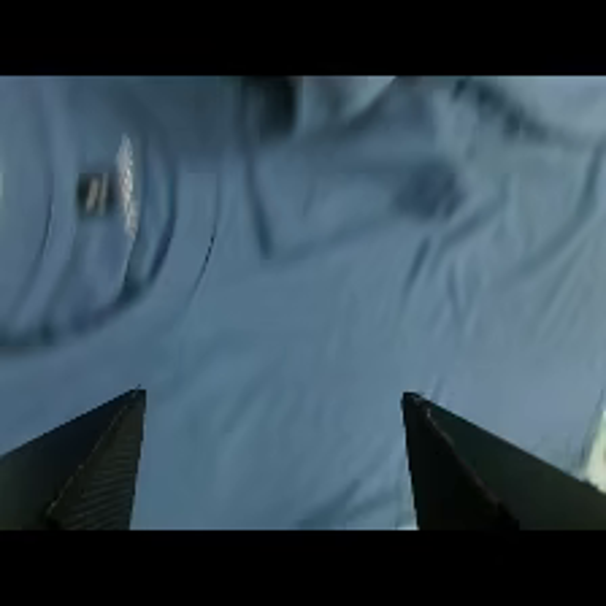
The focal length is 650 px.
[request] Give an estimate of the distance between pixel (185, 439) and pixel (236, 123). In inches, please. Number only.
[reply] 6.5
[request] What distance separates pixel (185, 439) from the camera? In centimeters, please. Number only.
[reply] 34.3
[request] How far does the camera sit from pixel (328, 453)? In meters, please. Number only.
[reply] 0.425
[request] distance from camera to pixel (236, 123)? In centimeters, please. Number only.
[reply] 31.5
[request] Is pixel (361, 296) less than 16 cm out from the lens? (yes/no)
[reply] No.
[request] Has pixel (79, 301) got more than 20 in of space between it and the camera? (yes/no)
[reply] No.
